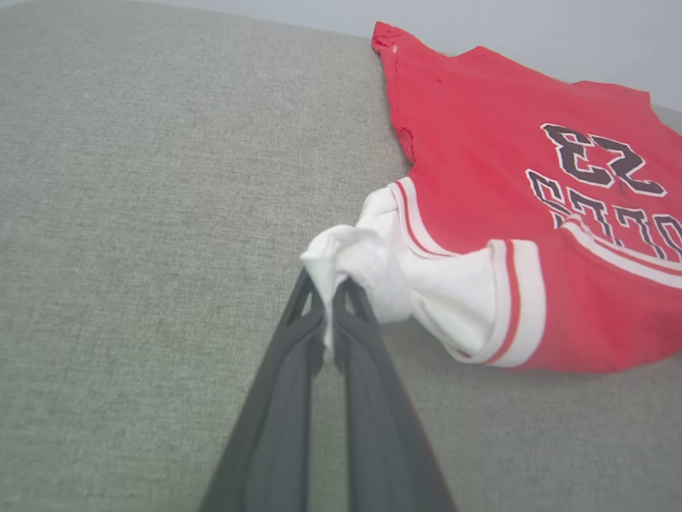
(1) Tell me the distance from the viewpoint to the garment at (x=499, y=121). In inches, please. Round it. Return JSON.
Solution: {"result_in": 11}
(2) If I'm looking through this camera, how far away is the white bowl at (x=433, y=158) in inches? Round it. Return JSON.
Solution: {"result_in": null}
